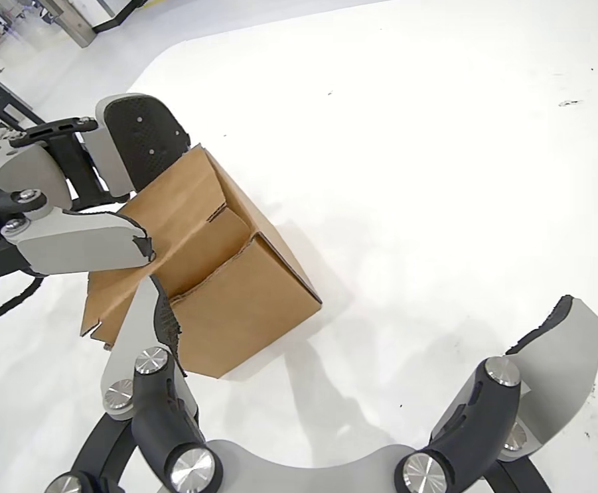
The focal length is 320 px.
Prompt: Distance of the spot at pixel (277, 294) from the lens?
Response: Its depth is about 16.7 centimeters.

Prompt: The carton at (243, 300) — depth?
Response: About 15.8 centimeters.

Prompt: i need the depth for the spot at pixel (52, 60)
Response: Its depth is about 355.4 centimeters.

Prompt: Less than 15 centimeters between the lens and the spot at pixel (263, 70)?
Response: No

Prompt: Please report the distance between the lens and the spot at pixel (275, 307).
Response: I'd say 17.2 centimeters.

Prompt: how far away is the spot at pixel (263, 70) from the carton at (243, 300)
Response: Estimated: 29.9 centimeters.

